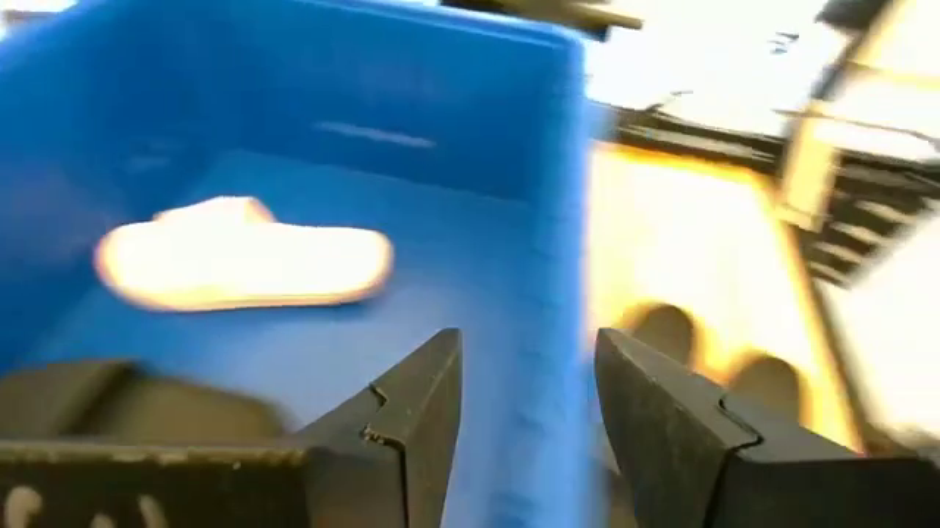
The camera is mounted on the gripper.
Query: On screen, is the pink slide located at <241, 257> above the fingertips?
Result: Yes
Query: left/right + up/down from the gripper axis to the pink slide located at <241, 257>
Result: 0.222 metres to the left, 0.081 metres down
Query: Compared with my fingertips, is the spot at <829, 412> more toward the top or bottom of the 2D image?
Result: Bottom
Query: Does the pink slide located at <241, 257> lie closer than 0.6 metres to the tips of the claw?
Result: Yes
